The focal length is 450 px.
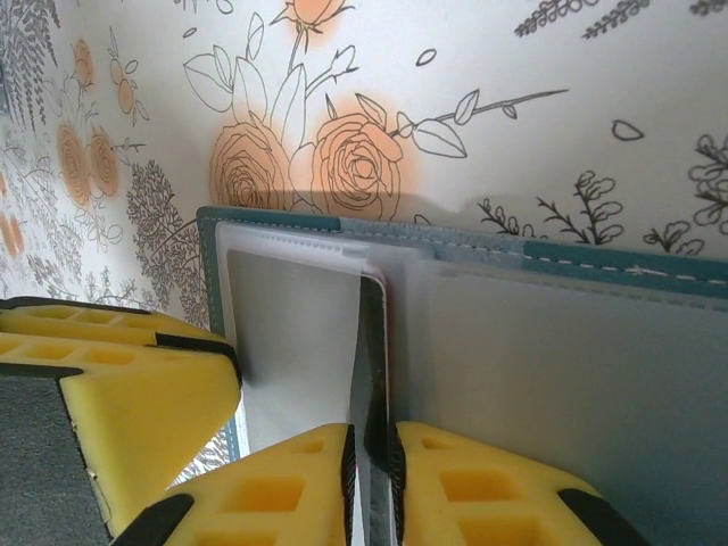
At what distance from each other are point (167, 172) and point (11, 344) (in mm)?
75

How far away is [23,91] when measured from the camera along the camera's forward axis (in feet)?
0.79

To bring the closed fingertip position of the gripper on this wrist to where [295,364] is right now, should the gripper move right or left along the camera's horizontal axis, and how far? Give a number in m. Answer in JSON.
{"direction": "left", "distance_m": 0.019}

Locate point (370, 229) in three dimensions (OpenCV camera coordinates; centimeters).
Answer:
(0.1, -0.9, 9.5)

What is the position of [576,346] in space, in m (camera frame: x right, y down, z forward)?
(0.030, 0.011, 0.063)

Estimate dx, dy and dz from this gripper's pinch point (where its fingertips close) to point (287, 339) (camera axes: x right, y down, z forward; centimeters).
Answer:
(-2.1, -1.9, 1.6)

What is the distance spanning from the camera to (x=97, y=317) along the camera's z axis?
128 millimetres

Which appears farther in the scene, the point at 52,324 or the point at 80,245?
the point at 80,245

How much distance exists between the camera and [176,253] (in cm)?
16.3

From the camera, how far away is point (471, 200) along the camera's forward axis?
7.9cm

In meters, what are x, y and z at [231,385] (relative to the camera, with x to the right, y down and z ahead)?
(-0.035, 0.029, 0.114)

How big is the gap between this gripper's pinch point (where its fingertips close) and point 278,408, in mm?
36

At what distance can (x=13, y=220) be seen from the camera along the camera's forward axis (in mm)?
337

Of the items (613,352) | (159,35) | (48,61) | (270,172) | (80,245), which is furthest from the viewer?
(80,245)

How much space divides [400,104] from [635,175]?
0.04m

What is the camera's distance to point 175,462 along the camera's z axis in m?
0.10

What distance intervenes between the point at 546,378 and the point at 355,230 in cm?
4.9

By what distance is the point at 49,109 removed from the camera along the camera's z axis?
220mm

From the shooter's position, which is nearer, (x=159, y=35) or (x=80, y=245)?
(x=159, y=35)

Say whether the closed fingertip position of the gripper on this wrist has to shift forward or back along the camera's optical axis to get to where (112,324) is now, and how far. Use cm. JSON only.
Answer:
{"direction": "forward", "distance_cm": 3.0}

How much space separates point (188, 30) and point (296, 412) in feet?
0.36

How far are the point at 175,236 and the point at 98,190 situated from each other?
0.234 feet

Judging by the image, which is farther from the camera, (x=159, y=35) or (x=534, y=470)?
(x=159, y=35)

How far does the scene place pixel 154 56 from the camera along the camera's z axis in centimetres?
14.1

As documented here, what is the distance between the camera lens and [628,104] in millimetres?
60

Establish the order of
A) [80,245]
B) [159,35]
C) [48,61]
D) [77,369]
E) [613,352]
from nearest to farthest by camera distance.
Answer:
[613,352], [77,369], [159,35], [48,61], [80,245]

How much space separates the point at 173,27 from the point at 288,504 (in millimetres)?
132
